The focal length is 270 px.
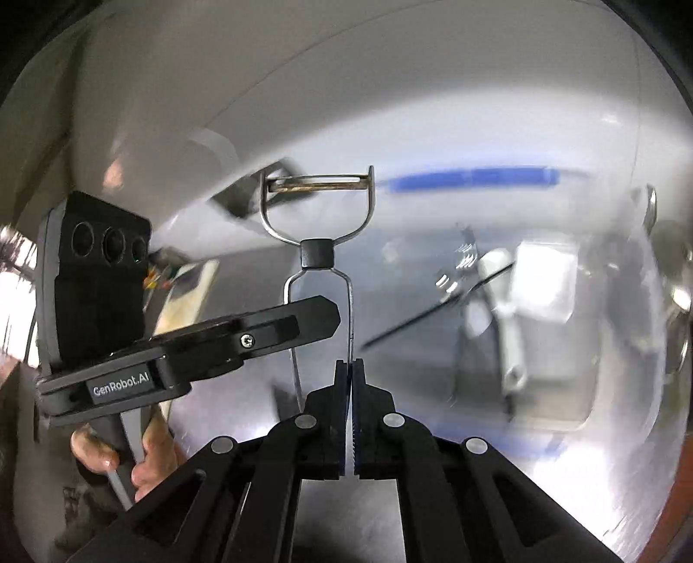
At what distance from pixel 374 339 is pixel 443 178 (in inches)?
10.24

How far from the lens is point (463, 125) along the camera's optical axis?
228mm

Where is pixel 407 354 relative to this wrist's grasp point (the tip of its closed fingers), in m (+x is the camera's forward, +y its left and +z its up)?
(0.243, -0.089, -0.045)

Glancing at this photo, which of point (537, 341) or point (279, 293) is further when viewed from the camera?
point (279, 293)

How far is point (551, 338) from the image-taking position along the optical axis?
0.871 feet

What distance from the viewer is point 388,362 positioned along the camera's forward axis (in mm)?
384

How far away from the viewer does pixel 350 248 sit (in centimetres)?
51.2

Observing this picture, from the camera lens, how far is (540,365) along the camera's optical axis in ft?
0.858

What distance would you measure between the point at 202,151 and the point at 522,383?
638mm

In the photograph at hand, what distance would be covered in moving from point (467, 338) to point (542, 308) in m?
0.115

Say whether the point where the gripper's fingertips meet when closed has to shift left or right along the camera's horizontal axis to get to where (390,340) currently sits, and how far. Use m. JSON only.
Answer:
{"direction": "right", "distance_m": 0.068}

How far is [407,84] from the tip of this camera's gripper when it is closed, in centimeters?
27.9

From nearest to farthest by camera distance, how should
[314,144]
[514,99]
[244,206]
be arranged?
[514,99] < [314,144] < [244,206]

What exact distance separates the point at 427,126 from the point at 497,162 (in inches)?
3.71

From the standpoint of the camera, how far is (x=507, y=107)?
0.594 feet

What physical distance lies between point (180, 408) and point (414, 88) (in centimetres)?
88.4

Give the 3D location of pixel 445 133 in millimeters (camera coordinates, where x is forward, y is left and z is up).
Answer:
(248, -116, 190)

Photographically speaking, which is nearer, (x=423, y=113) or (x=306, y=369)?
(x=423, y=113)

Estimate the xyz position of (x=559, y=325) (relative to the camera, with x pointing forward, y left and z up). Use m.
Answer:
(0.265, -0.282, -0.036)

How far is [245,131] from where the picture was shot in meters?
0.333

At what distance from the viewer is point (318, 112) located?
0.277 metres

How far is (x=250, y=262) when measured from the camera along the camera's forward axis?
2.298 ft

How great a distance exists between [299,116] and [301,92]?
4.0 centimetres

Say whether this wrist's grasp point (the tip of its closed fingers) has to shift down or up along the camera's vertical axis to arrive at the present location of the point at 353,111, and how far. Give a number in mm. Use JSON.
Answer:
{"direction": "up", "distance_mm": 261}

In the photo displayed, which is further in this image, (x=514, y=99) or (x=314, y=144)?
(x=314, y=144)

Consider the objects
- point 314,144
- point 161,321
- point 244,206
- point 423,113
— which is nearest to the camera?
point 423,113

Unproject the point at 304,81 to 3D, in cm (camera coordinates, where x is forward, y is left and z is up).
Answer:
(23.3, 4.7, 25.5)
